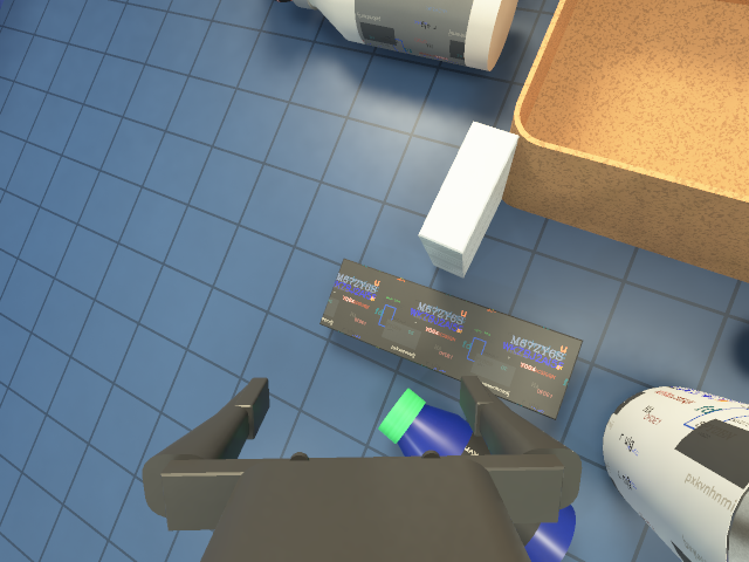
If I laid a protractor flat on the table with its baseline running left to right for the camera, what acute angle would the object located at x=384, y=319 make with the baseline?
21 degrees

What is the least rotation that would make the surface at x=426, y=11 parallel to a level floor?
48 degrees

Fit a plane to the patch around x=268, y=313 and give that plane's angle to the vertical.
90 degrees

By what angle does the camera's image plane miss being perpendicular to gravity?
16 degrees

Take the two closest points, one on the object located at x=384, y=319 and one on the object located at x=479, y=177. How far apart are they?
0.6 inches

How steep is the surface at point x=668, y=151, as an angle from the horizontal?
0 degrees

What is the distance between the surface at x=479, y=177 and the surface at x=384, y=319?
4.2 inches

